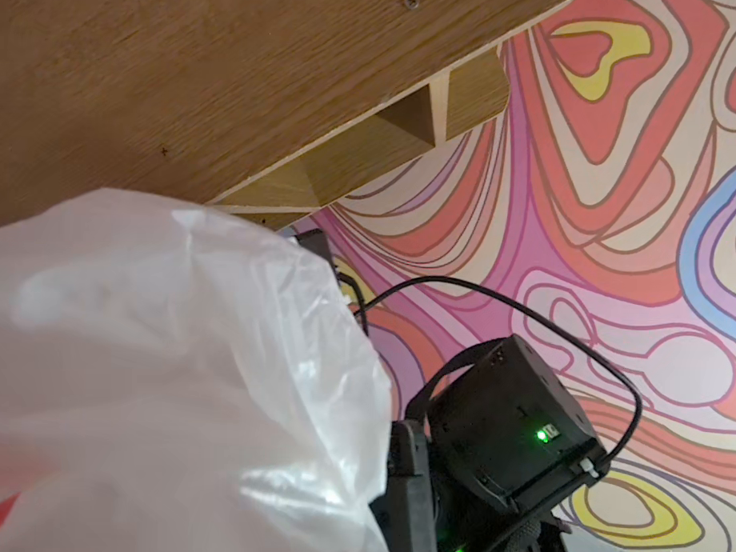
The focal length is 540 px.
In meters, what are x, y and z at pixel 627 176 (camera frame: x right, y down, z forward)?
(0.299, -0.109, 0.659)

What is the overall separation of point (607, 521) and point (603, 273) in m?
0.291

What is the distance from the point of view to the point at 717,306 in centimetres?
65.8

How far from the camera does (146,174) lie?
30.0cm

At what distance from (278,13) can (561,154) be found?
47.4cm

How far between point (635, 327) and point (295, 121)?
541 millimetres

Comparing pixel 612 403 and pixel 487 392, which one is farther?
pixel 612 403

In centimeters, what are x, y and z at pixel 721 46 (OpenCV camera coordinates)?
(38.8, -23.9, 63.6)

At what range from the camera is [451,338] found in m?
0.702

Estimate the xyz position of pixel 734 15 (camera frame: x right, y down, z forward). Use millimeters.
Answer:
(399, -268, 632)

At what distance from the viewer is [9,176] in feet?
1.023

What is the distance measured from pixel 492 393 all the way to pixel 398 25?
17.6 centimetres

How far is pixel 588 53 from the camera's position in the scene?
2.152 ft

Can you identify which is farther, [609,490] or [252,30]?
[609,490]

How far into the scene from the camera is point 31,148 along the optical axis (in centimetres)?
30.8

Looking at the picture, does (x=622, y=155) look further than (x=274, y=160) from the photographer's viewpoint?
Yes

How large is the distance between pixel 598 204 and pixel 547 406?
18.69 inches

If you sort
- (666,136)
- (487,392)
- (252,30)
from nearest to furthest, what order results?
(487,392) < (252,30) < (666,136)

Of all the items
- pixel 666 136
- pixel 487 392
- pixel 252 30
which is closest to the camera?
pixel 487 392

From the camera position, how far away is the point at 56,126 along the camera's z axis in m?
0.304

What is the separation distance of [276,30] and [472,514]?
0.260 meters

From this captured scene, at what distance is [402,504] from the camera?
19.8cm

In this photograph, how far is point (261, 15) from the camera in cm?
28.3
